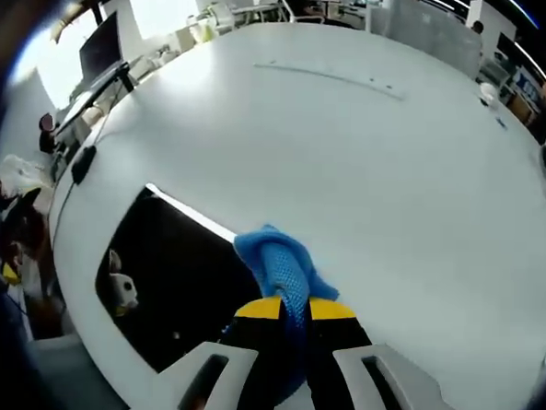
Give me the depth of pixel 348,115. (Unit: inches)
Roughly 8.6 in.

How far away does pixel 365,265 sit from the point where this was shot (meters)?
Roughly 0.136 m.

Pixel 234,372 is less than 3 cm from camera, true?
No.

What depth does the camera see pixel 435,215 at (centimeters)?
Roughly 14.4 cm.

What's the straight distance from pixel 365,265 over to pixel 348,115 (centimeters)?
Roughly 18.5 cm.

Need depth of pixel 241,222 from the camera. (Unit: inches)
Roughly 6.6 in.

